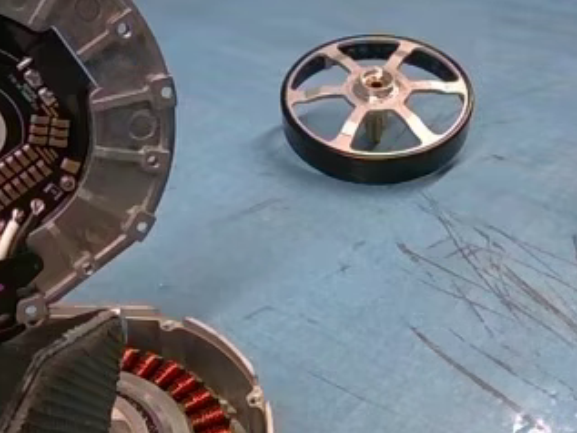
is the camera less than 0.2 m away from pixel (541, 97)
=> No
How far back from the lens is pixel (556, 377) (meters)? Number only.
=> 0.205
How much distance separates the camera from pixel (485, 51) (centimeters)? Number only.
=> 43.6
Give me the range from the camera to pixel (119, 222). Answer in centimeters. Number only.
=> 17.7
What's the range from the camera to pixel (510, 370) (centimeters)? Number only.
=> 20.7
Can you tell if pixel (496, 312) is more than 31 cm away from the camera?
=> No
